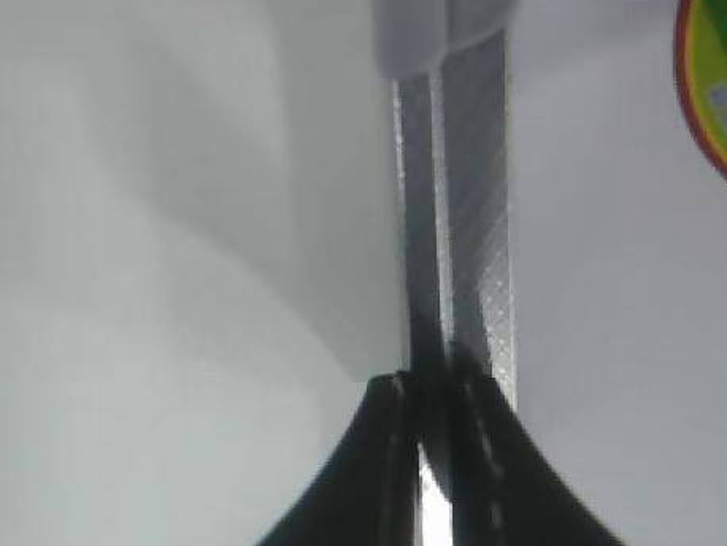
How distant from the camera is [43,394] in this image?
126mm

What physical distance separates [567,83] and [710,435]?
0.064 meters

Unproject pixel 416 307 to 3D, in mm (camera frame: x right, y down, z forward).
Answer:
(8, 5, 116)

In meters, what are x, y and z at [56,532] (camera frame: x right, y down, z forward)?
(-0.049, 0.042, 0.134)

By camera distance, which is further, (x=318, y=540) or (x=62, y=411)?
(x=62, y=411)

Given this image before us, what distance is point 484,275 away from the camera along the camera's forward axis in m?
0.114

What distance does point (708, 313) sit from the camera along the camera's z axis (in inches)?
4.60

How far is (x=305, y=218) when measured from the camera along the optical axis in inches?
4.55

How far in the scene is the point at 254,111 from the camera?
4.33 inches

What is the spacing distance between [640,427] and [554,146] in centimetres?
4.9

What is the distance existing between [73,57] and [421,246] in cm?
5.4

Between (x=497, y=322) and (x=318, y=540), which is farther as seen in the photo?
(x=497, y=322)

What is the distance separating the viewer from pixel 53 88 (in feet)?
0.360

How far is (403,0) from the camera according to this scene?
4.07 inches

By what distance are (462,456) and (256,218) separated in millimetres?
46

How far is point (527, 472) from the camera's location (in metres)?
0.089

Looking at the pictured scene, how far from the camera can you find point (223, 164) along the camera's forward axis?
113 mm

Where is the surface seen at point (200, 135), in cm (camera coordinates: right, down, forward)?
(-2.3, -1.9, 11.2)

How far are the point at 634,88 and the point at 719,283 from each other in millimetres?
34
